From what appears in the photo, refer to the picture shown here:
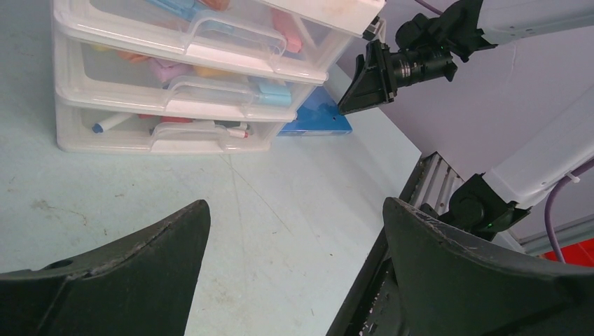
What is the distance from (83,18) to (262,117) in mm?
184

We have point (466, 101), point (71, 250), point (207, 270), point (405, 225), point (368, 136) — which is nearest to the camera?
point (405, 225)

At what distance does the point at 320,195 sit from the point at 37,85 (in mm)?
340

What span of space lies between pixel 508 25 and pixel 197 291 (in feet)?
1.61

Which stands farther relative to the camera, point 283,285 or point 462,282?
point 283,285

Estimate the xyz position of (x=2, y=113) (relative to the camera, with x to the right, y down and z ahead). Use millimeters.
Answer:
(-262, -50, 265)

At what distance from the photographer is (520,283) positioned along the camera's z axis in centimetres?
5.7

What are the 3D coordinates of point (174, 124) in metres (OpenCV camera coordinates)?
(-0.129, -0.047, 0.310)

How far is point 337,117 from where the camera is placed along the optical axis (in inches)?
20.68

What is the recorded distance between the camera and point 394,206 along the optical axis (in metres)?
0.13

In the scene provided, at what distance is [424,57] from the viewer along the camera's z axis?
1.556 feet

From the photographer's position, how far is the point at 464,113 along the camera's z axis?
64.7 cm

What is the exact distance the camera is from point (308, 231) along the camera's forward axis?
381mm

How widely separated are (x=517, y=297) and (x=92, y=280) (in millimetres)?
88

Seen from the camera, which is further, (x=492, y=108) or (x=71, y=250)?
(x=492, y=108)

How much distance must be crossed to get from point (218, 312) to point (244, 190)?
13.9 centimetres

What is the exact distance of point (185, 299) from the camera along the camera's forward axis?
11.7cm

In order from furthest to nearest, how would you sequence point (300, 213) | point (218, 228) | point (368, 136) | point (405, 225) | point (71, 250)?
point (368, 136) > point (300, 213) > point (218, 228) > point (71, 250) > point (405, 225)

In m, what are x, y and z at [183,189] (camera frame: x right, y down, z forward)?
(-0.122, 0.021, 0.320)

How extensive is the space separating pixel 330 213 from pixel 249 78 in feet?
0.70

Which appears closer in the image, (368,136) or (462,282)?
(462,282)

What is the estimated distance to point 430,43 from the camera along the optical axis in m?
0.48

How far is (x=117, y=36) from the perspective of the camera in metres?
0.20
